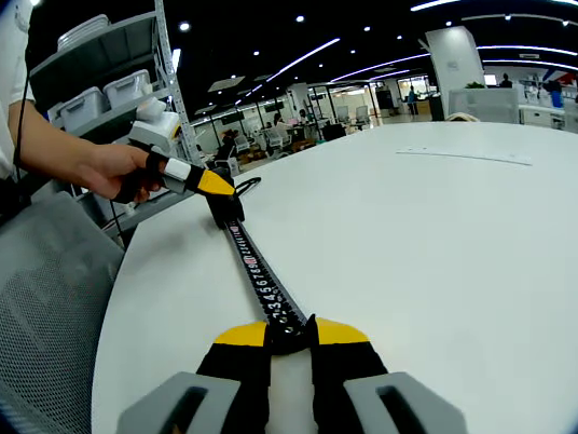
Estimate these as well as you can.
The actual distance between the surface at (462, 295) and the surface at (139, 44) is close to 185 cm.
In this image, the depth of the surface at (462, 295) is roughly 10 cm.
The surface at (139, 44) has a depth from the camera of 95 cm.
